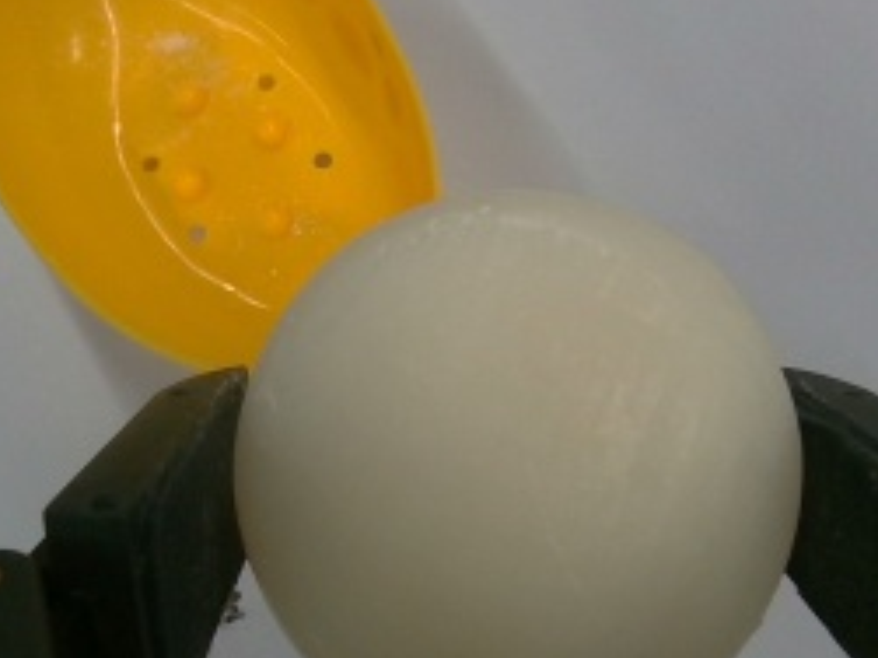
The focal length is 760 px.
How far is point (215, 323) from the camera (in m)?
0.15
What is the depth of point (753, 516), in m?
0.08
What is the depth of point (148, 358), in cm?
18.4
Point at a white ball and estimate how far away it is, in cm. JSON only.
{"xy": [522, 456], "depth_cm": 7.9}
